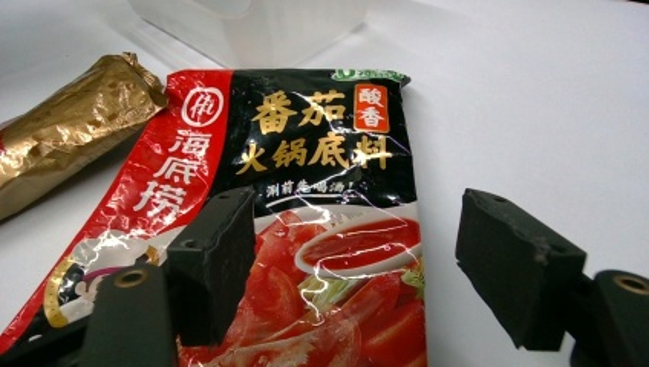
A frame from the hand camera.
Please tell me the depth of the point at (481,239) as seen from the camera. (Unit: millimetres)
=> 85 mm
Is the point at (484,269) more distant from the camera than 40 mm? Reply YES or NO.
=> YES
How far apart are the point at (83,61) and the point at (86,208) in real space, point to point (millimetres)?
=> 183 mm
